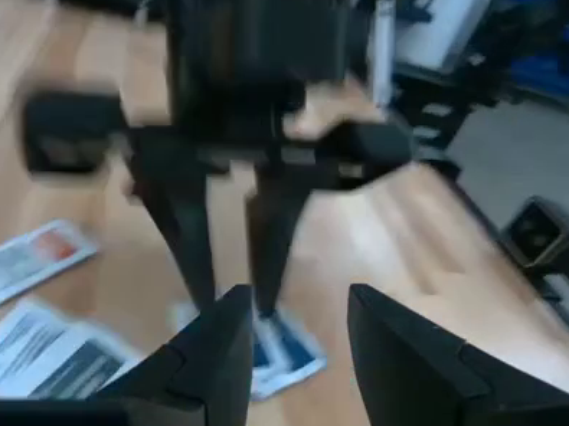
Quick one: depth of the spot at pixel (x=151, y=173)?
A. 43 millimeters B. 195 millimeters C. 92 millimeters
B.
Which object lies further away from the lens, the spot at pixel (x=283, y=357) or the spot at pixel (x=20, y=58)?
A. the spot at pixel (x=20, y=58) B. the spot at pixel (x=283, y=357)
A.
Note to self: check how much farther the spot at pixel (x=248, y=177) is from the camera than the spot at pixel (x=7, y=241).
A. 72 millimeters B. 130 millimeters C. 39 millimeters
B.
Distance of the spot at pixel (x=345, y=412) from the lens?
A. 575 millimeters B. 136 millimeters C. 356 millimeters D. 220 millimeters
D.
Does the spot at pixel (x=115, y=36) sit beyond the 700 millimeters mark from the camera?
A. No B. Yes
A.
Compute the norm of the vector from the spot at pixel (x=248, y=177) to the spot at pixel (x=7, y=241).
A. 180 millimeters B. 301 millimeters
A.
